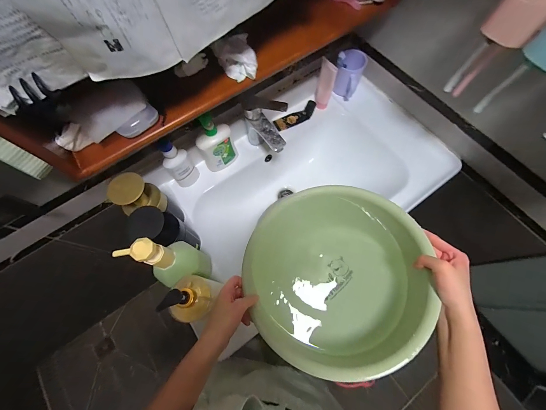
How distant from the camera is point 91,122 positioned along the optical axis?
37.9 centimetres

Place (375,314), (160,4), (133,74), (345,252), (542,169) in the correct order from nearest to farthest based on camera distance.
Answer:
(160,4) → (133,74) → (375,314) → (345,252) → (542,169)

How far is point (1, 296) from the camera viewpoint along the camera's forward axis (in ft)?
2.45

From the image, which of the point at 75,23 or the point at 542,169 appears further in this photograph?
the point at 542,169

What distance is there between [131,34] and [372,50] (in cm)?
69.9

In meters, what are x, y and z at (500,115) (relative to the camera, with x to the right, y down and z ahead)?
(0.531, -0.208, 0.544)

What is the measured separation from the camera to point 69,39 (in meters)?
0.24

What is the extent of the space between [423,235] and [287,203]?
239 mm

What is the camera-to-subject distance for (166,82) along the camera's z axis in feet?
1.44

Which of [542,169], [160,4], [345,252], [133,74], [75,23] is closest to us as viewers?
[75,23]

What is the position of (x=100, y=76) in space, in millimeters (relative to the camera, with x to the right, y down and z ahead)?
(-214, -159, 295)

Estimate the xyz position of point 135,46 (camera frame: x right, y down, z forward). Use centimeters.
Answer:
(-15.6, -17.9, 26.9)

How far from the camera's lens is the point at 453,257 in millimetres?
346

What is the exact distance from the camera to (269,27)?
467 millimetres

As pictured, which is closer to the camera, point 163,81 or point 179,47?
point 179,47

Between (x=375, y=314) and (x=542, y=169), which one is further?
(x=542, y=169)

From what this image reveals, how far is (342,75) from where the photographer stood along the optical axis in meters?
0.70

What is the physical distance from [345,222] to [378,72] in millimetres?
619

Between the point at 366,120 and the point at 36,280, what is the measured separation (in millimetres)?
1229

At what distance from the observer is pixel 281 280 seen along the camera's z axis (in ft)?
1.55

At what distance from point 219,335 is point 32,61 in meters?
0.39

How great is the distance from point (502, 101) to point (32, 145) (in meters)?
0.88

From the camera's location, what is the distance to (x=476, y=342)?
11.73 inches
